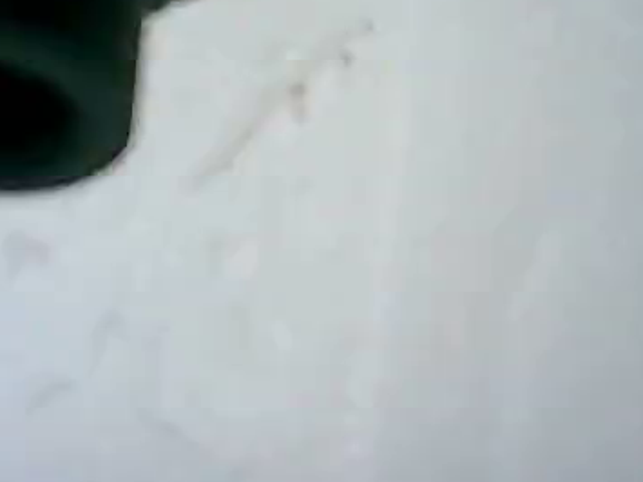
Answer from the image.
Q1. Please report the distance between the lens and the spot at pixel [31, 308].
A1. 0.224 metres

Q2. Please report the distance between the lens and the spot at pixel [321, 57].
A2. 0.212 metres

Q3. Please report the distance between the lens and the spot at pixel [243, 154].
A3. 0.217 metres

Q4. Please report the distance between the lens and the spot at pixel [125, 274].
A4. 0.223 metres

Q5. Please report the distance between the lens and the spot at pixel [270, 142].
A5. 0.217 metres

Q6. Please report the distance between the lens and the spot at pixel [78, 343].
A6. 0.227 metres

